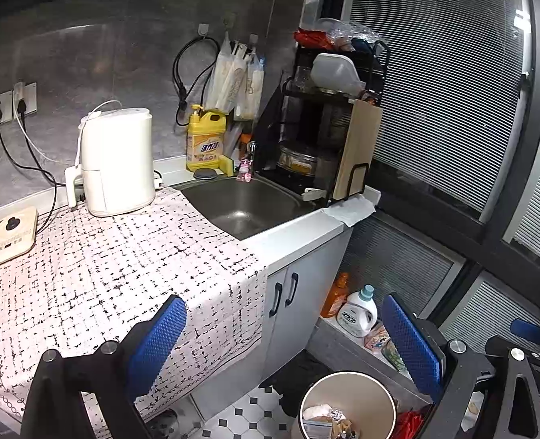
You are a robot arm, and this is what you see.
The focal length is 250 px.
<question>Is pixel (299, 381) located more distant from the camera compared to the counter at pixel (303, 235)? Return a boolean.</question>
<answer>true</answer>
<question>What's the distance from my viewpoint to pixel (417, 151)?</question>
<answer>72.0 centimetres</answer>
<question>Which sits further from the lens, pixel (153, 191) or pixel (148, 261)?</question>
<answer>pixel (153, 191)</answer>
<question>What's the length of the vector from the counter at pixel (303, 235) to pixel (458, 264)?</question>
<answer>59.5 centimetres</answer>
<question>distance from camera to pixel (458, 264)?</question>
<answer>66.9 centimetres</answer>
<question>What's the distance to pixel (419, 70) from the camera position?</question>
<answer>60.9 centimetres</answer>
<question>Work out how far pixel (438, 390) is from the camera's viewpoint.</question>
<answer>5.2 centimetres</answer>
